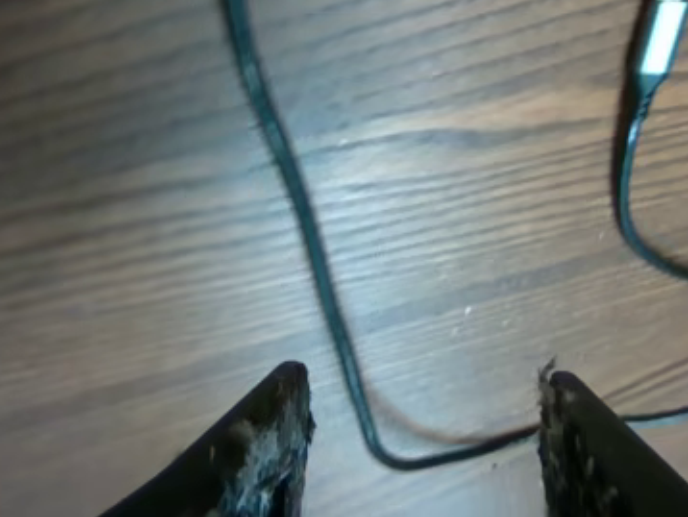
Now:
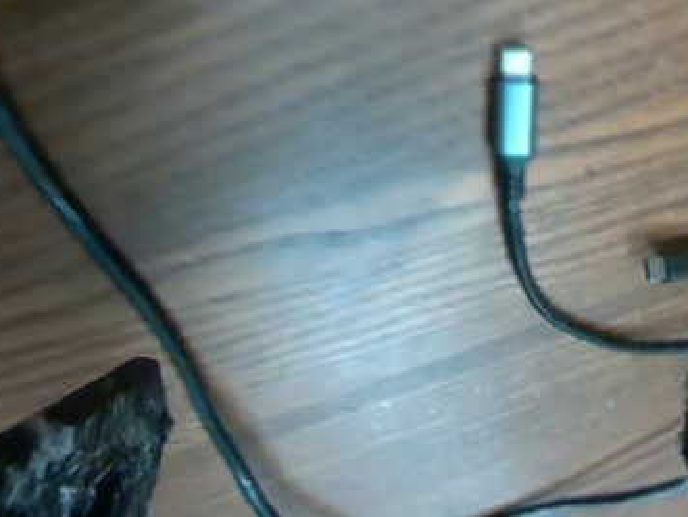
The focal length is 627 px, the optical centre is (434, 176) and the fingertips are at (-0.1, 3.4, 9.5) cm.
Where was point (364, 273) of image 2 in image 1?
[484, 177]
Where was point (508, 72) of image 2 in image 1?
out of view
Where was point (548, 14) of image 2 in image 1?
out of view
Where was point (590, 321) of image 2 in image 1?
[659, 248]
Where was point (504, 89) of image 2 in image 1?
[656, 8]
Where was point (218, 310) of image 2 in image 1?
[353, 198]
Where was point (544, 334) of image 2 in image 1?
[618, 256]
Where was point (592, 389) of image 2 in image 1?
[642, 314]
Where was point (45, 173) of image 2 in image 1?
[244, 36]
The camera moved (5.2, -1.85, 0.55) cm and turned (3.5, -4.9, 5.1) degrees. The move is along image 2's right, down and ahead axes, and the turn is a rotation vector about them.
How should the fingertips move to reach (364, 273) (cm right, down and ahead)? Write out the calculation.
Match in image 1: (484, 177)
Lens distortion: small
With the camera's turn undone = (484, 177) rotated by (-3.5, 4.9, -5.1) degrees = (540, 209)
Shift in x = 540 − 364 = 176 px
Pixels from centre = 540 − 434 = 106 px
Depth = (focal length × move right − pixels from centre × move ahead) / shift = (627 × 5.2 − 106 × 0.55) / 176 = (3260.4 − 58.3) / 176 = 3202.1 / 176 = 18.2 cm
Right of the camera = (x − centre x) × depth / focal length = (364 − 434) × 18.2 / 627 = -2.0 cm
Down from the camera = (y − centre y) × depth / focal length = (273 − 176) × 18.2 / 627 = 2.8 cm
Offset = (right, down, depth) − fingertips = (-2.0, 2.8, 18.2) − (-0.1, 3.4, 9.5) = (-1.9, -0.6, 8.7) cm
Is that point where the fingertips would close? no
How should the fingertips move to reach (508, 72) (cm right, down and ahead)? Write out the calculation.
Match in image 1: out of view, so can't triangulate
Depth by eye ≈ 15.7 cm
Right of the camera = (x − centre x) × depth / focal length = (508 − 434) × 15.7 / 627 = 1.9 cm
Down from the camera = (y − centre y) × depth / focal length = (72 − 176) × 15.7 / 627 = -2.6 cm
Offset = (right, down, depth) − fingertips = (1.9, -2.6, 15.7) − (-0.1, 3.4, 9.5) = (2.0, -6.0, 6.2) cm
Is that point where the fingertips would close? no
